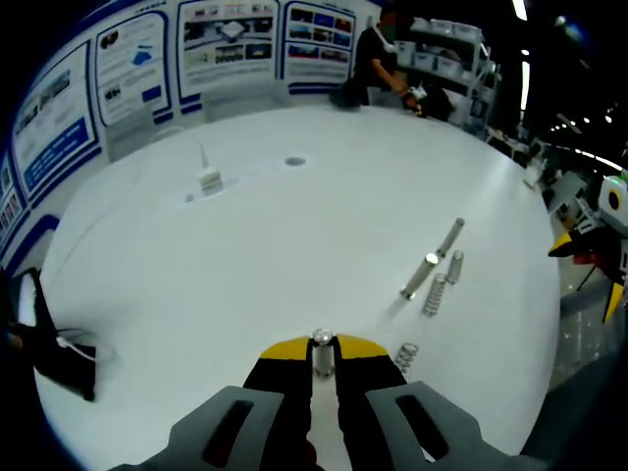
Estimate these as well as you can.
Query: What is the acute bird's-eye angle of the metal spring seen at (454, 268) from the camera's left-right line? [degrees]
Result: 51 deg
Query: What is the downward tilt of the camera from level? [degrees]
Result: 44 deg
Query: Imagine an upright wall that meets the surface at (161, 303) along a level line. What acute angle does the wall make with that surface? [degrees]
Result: 90 deg
